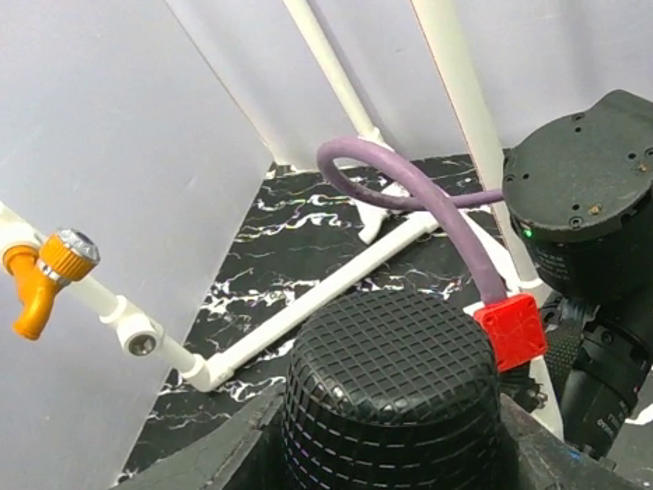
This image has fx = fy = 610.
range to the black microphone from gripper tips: 4.6 cm
